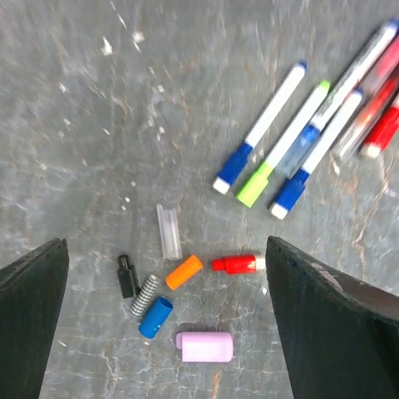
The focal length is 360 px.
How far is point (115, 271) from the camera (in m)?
0.294
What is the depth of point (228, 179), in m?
0.269
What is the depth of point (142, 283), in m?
0.295
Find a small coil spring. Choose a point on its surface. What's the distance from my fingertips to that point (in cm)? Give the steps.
Where the fingertips would meet: pixel (165, 245), depth ≈ 14.9 cm
Small coil spring: pixel (145, 292), depth ≈ 28.5 cm
Ahead = object depth - fingertip depth = 28.5 - 14.9 = 13.6 cm
Right of the fingertips ≈ -1.8 cm
Down from the fingertips ≈ 5.5 cm
Straight-line distance = sqrt(ahead^2 + right^2 + down^2) = sqrt(13.6^2 + (-1.8)^2 + 5.5^2) = 14.8 cm
